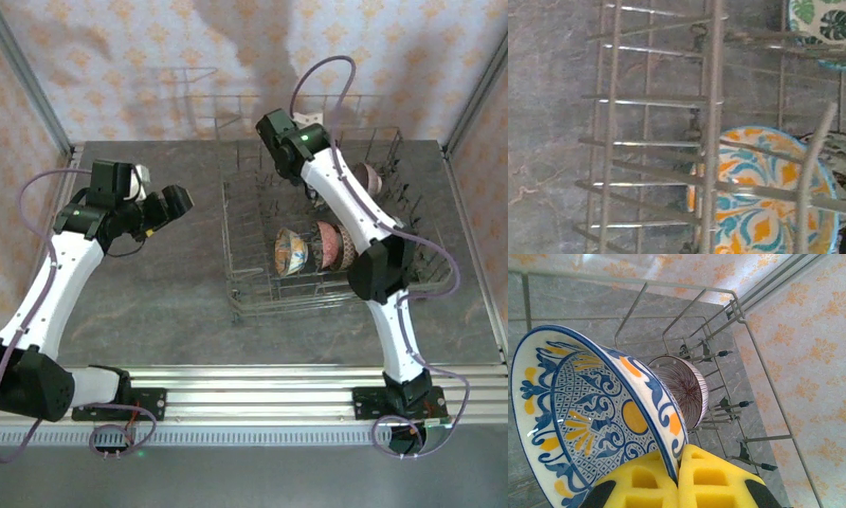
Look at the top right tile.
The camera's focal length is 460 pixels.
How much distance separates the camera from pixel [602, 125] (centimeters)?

About 36 centimetres.

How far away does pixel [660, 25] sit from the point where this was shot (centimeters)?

About 39 centimetres.

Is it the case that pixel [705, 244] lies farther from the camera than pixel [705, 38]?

No.

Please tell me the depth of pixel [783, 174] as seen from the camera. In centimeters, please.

About 40 centimetres.

